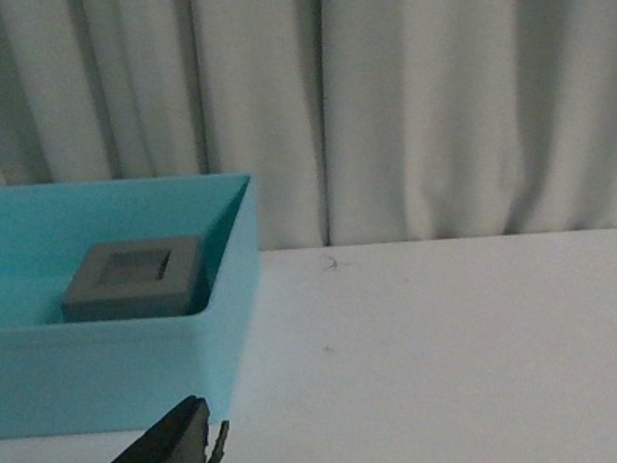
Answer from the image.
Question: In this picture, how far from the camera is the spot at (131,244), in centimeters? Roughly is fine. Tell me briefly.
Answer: Along the camera's viewing axis, the spot at (131,244) is 54 cm out.

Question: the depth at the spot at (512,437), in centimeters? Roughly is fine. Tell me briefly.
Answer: In this image, the depth of the spot at (512,437) is roughly 42 cm.

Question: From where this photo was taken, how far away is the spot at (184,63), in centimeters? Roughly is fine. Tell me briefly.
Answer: From where the picture was taken, the spot at (184,63) is about 59 cm away.

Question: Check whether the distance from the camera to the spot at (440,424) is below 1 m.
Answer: Yes.

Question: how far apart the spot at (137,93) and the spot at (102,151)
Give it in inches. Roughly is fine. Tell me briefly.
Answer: Measured in 3D, the distance from the spot at (137,93) to the spot at (102,151) is 3 in.

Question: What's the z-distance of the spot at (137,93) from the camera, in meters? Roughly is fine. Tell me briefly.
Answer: Along the camera's viewing axis, the spot at (137,93) is 0.59 m out.

